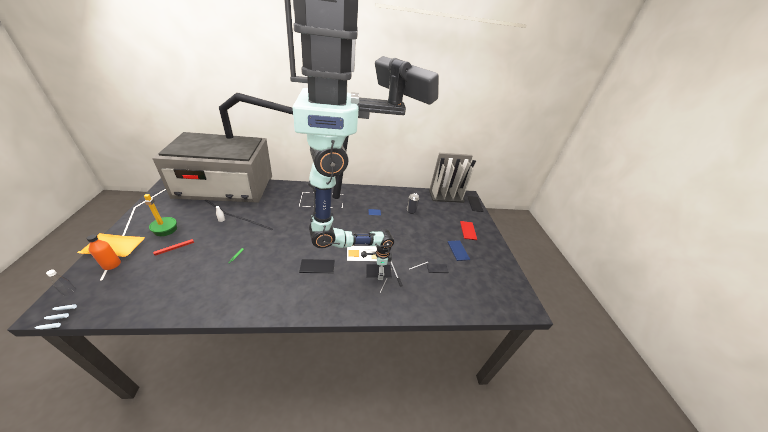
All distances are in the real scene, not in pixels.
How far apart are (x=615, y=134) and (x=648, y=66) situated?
0.523 meters

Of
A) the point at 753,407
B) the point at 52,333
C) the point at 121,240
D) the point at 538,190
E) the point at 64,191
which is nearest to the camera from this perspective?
the point at 52,333

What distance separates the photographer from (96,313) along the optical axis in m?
1.129

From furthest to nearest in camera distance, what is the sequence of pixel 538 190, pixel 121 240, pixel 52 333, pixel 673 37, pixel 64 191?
pixel 538 190 > pixel 64 191 > pixel 673 37 > pixel 121 240 > pixel 52 333

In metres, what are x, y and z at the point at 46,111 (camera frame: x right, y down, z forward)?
(-2.818, -0.872, 2.338)

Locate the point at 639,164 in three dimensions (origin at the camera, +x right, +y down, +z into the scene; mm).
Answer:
(2025, -408, 2220)

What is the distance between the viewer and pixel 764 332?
1.527 m

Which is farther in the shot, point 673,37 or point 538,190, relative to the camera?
point 538,190

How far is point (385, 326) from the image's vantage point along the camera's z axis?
4.047 feet

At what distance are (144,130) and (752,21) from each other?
14.587 ft

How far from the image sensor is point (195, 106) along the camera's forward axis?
8.107 feet

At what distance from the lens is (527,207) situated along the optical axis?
11.549 ft

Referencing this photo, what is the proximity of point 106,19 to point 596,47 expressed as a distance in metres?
3.878

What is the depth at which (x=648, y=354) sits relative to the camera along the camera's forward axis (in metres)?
2.098

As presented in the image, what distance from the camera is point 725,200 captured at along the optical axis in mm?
1706

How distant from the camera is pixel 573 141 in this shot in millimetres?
2885

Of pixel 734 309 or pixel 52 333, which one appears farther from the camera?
pixel 734 309

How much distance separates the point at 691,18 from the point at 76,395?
4501 millimetres

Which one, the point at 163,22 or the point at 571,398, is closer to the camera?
the point at 571,398

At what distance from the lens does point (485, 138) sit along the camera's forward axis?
287.8 centimetres

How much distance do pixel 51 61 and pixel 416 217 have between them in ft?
10.092

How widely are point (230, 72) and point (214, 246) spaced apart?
5.399ft

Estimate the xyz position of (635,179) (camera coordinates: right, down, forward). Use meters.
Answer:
(2.017, -0.293, 2.246)
